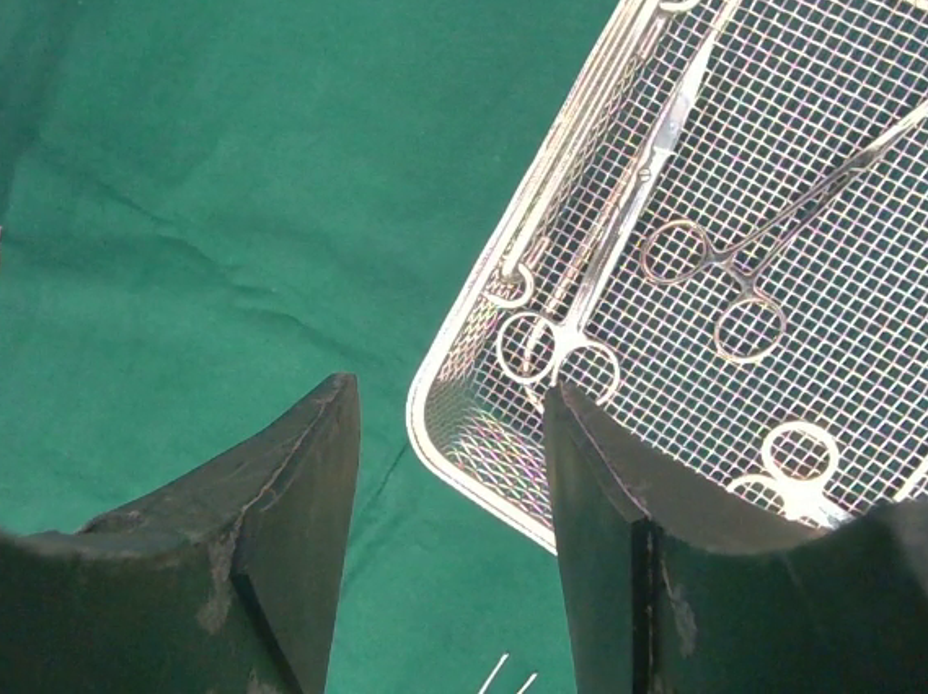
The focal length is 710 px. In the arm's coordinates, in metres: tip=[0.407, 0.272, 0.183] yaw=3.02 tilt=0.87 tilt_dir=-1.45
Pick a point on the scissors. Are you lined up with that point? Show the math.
Scissors: at (752, 302)
Where the gripper would land if it went straight down: (556, 338)
Offset right in the image ≈ 0.078 m
Offset up in the image ≈ 0.016 m
Image right, in the arm's axes = (cos(yaw), sin(yaw)) = (cos(3.02), sin(3.02)) = (-0.993, 0.121)
Image up, in the arm's axes = (-sin(yaw), cos(yaw)) = (-0.121, -0.993)
Move = offset right × image right + offset up × image up = 0.078 × (-0.993, 0.121) + 0.016 × (-0.121, -0.993) = (-0.079, -0.006) m
Target = tip + move = (0.407, 0.272) + (-0.079, -0.006) = (0.328, 0.266) m
Length of the move = √((-0.079)² + (-0.006)²) = 0.079 m
Lined up (within 0.02 m)? 0.079 ≥ 0.02, so no
